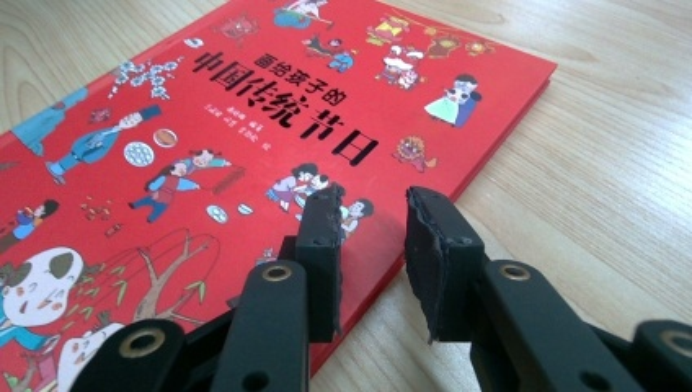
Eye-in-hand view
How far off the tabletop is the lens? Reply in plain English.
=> It's 11.4cm up.
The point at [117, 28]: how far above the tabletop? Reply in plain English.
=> It's 0.0cm up.
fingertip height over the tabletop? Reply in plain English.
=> The tips are 1.5cm up.
